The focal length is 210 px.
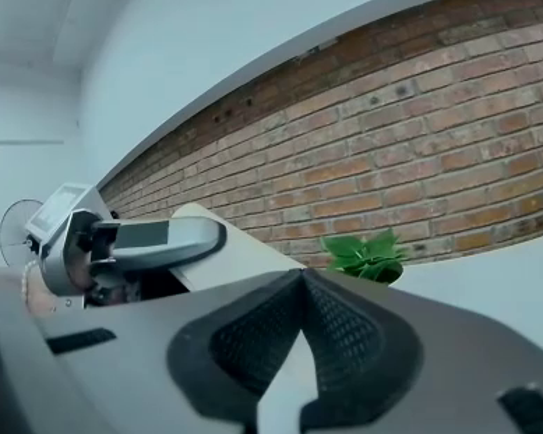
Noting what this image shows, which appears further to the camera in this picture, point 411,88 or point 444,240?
point 444,240

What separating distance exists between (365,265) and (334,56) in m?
0.638

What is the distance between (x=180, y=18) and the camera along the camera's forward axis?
68.7cm

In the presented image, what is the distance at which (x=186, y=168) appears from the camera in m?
1.080

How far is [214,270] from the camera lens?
0.149m

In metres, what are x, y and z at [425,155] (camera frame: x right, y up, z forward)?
(0.427, 0.156, 0.476)

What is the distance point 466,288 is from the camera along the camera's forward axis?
29.8 centimetres

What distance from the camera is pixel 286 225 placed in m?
0.800

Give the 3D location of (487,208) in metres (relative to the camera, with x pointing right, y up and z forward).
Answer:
(0.592, -0.012, 0.412)

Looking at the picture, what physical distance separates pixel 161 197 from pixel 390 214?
1.286 metres

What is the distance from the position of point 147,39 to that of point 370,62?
4.006ft

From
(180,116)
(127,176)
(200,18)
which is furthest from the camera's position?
(127,176)

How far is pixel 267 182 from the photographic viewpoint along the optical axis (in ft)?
2.633

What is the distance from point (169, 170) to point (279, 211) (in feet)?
2.542

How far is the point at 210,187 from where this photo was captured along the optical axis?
100.1 centimetres

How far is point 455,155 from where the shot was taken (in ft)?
1.404

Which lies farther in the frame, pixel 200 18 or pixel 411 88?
pixel 200 18

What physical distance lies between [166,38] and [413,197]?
50.05 inches

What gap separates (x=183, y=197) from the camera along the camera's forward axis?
3.773 ft

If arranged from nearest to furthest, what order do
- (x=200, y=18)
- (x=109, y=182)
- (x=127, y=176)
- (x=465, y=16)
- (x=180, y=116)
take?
(x=465, y=16) → (x=200, y=18) → (x=180, y=116) → (x=127, y=176) → (x=109, y=182)

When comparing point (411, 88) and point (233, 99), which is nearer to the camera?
point (411, 88)

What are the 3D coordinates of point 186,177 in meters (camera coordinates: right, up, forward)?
(-0.459, 0.195, 1.097)

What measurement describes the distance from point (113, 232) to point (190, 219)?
0.065 metres
